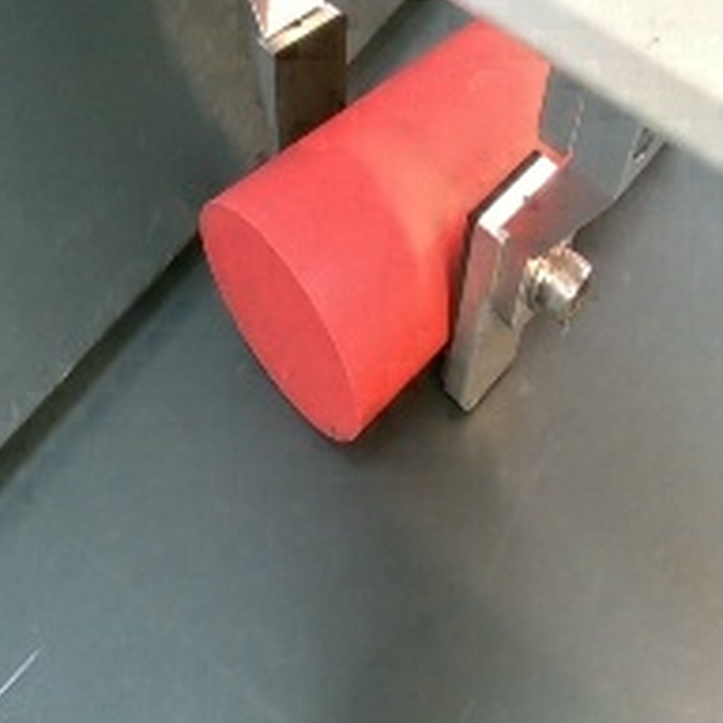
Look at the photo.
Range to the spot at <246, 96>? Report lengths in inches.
I'd estimate 6.8 inches.
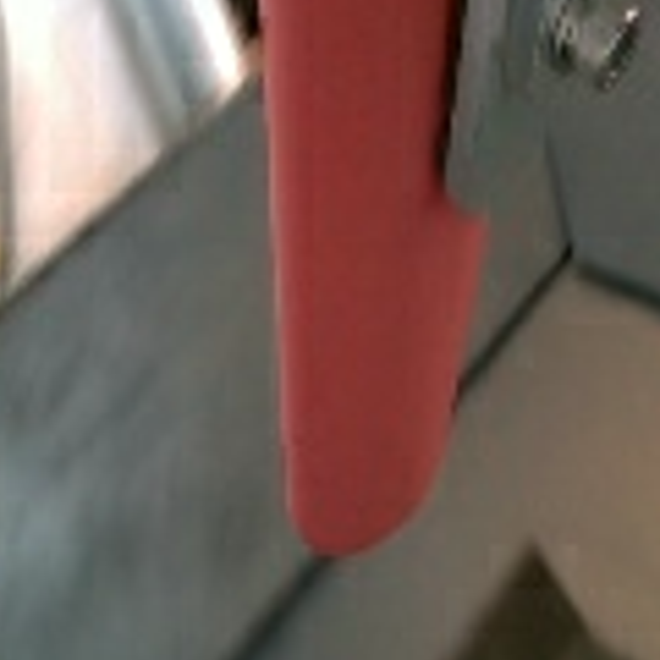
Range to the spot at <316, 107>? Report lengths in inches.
I'd estimate 5.3 inches.
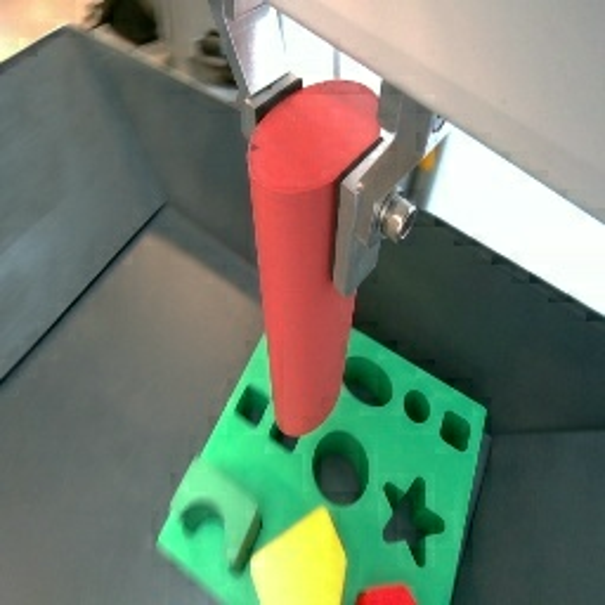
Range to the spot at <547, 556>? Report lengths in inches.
I'd estimate 12.1 inches.
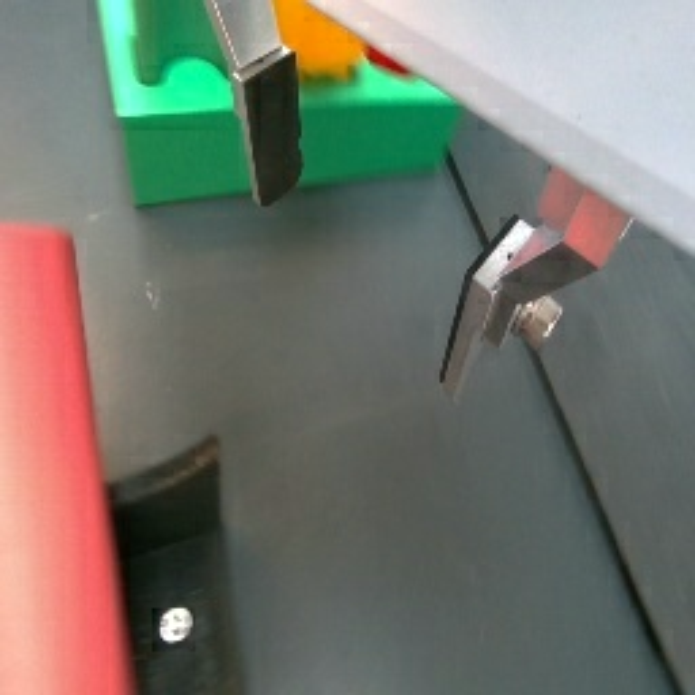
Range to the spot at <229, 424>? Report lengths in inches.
I'd estimate 8.6 inches.
